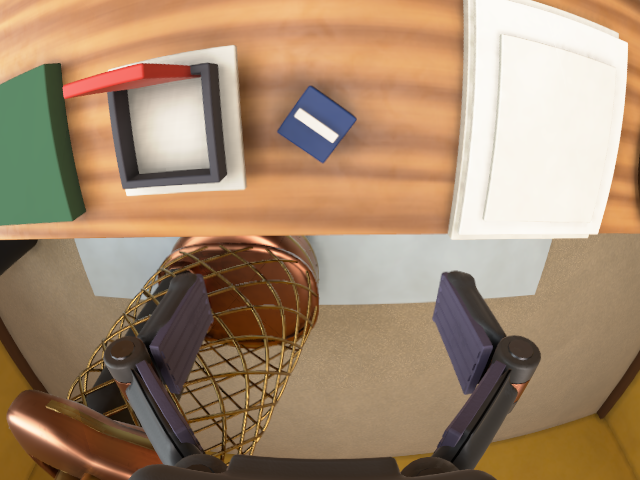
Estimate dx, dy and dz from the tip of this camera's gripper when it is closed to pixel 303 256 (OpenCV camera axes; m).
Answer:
(-0.054, 0.030, 0.946)

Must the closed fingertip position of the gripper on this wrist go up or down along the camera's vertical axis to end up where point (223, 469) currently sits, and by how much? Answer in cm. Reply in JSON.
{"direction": "down", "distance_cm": 2.5}

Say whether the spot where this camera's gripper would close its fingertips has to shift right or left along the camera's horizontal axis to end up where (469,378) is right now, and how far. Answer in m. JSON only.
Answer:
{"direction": "right", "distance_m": 0.048}

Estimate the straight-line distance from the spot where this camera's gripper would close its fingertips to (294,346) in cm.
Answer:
82.7

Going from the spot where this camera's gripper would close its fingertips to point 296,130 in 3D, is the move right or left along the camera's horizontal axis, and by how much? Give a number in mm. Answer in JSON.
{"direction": "left", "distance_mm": 22}

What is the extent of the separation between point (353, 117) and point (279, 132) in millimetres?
69

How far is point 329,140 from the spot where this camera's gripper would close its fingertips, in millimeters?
197

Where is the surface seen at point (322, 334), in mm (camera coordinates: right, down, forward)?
(11, 425, 1458)

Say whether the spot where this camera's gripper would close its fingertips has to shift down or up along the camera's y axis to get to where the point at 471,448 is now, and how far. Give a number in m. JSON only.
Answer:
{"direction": "down", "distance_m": 0.027}

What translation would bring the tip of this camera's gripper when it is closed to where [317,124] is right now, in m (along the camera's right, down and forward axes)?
(-0.003, -0.128, 0.154)

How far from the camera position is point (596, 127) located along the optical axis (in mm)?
275

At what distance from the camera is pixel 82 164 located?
1.112 feet

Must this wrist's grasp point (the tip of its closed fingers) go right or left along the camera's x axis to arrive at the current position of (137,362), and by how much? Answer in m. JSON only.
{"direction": "left", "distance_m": 0.055}

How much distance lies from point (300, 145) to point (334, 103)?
0.050 metres

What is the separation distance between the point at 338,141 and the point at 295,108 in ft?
0.164

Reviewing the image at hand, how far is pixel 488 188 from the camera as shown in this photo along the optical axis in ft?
1.047

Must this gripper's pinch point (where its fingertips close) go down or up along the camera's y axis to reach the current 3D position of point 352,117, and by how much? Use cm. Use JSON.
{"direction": "up", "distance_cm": 13.5}

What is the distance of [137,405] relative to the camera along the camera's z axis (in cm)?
7.8

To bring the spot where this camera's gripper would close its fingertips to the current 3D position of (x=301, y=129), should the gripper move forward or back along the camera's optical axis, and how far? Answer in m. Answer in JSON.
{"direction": "forward", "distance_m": 0.160}

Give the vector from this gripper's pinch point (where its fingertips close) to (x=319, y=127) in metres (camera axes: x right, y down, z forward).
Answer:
(-0.001, -0.125, 0.155)
